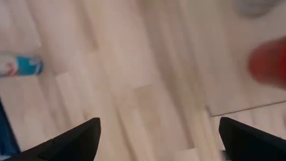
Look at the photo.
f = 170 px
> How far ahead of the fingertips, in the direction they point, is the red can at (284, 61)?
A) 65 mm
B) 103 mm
A)
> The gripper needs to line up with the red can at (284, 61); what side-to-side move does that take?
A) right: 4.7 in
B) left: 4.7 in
A)
